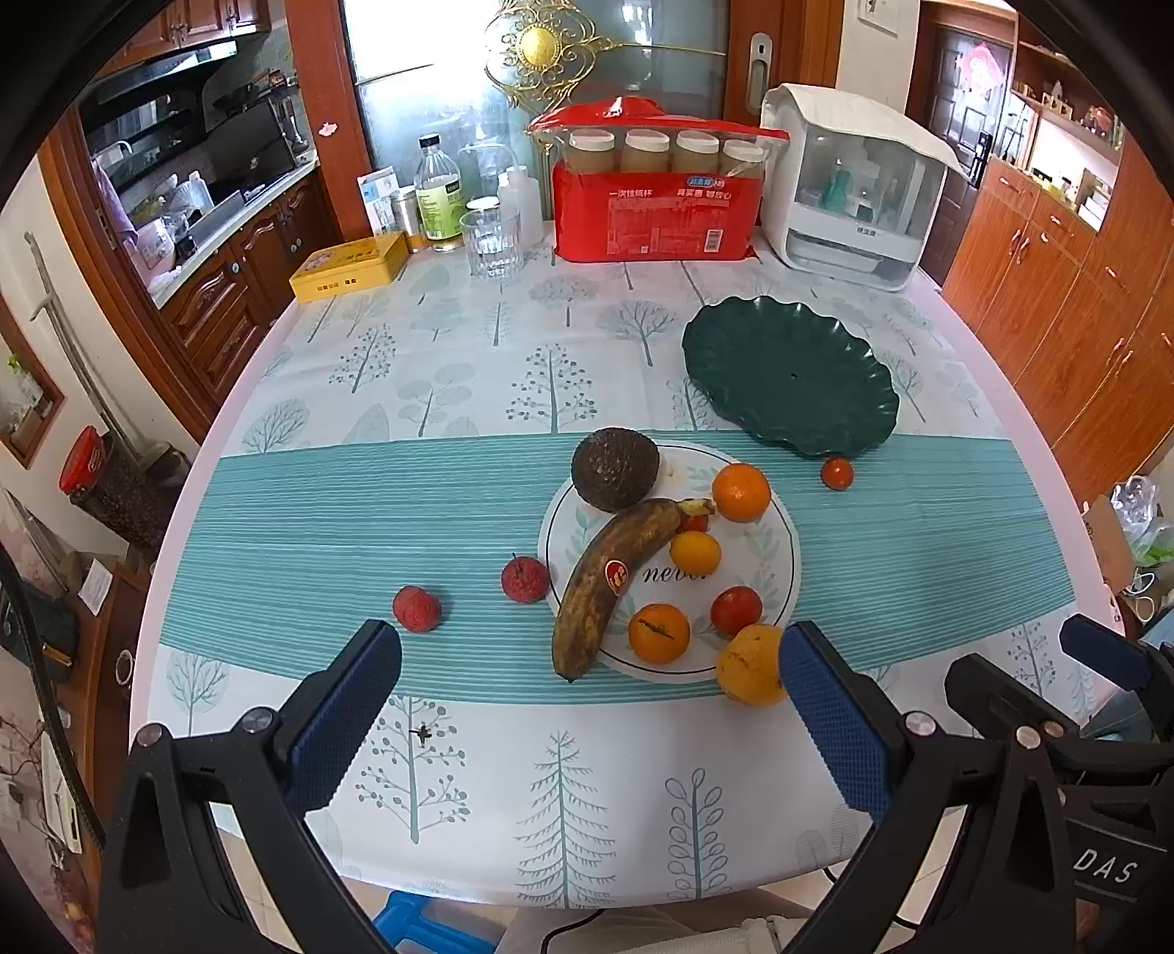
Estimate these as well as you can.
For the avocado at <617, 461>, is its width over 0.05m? Yes.
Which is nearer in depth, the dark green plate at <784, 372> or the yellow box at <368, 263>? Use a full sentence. Of the dark green plate at <784, 372> and the yellow box at <368, 263>, the shallower in depth is the dark green plate.
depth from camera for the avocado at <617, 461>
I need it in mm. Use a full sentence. The distance from the camera to the avocado at <617, 461> is 312mm.
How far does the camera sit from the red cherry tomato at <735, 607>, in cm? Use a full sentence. From the lens, the red cherry tomato at <735, 607> is about 28.2cm away.
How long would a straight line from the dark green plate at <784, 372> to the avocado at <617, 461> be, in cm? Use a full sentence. Taking depth into account, the dark green plate at <784, 372> and the avocado at <617, 461> are 24.6cm apart.
